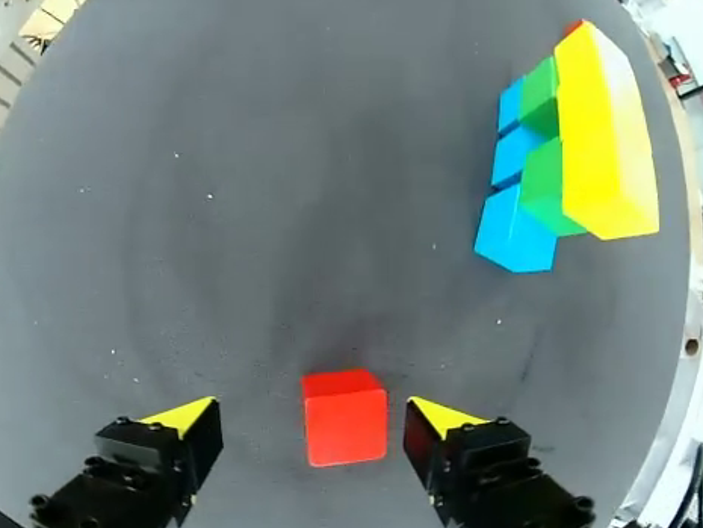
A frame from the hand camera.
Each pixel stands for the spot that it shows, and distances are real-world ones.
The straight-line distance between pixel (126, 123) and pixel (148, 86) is 2.4 cm.
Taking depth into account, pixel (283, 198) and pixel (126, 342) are 10.1 cm apart.
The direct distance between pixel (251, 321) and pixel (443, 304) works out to 8.8 cm.
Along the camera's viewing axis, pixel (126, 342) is 12.0 cm out.
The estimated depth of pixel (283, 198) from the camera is 13.7 cm.
